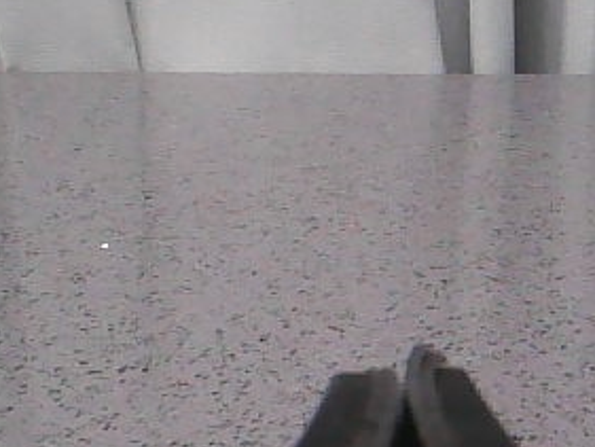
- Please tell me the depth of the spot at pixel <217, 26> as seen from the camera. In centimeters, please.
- Depth: 66.2 cm.
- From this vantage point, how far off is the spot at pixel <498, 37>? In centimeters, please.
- Close to 63.8 cm.
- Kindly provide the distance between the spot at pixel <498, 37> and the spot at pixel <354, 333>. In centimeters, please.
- About 35.4 cm.
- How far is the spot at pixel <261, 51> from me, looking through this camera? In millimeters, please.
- It's 664 mm away.
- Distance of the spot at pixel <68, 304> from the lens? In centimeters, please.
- It's 37.2 cm away.
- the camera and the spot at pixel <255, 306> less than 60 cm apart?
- Yes
